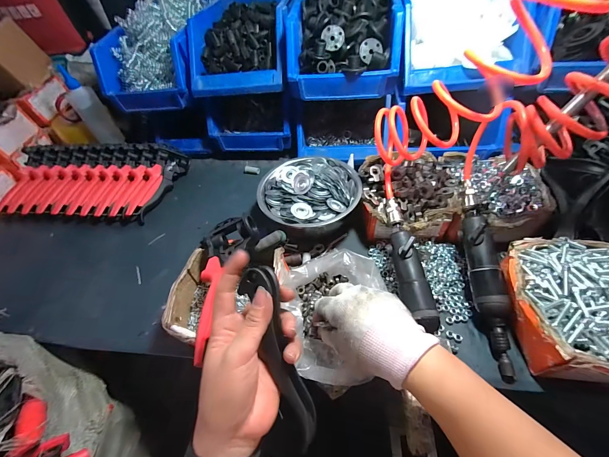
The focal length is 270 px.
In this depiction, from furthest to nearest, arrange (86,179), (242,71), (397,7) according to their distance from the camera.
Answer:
(86,179)
(242,71)
(397,7)

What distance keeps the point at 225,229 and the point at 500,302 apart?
39.4 centimetres

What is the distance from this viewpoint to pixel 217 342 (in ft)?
0.772

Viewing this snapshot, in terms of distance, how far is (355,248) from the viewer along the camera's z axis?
484mm

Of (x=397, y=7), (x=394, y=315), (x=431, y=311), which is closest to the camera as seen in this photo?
(x=394, y=315)

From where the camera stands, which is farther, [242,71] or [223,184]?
[223,184]

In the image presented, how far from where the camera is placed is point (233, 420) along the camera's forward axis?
0.204m

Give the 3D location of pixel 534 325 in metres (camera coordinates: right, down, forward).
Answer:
(0.266, 0.112, 0.309)

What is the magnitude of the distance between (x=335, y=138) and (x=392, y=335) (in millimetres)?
478

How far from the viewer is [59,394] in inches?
14.94

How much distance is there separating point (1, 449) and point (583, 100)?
67.2cm

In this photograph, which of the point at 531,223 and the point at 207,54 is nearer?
the point at 531,223

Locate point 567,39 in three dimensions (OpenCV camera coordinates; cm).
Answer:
(44.1, -31.6, 44.7)

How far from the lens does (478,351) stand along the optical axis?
0.356 m

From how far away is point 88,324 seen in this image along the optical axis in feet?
1.471

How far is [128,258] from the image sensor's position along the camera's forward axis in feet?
1.658

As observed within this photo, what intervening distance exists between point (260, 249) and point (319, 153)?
0.307 metres

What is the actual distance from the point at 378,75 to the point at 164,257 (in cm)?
51.6

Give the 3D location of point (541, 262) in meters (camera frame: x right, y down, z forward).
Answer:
(0.304, 0.044, 0.344)

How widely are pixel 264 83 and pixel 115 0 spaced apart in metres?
0.644

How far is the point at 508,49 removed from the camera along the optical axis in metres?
0.452

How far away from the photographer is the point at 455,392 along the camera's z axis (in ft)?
0.707

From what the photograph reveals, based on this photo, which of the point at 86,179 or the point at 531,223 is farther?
the point at 86,179
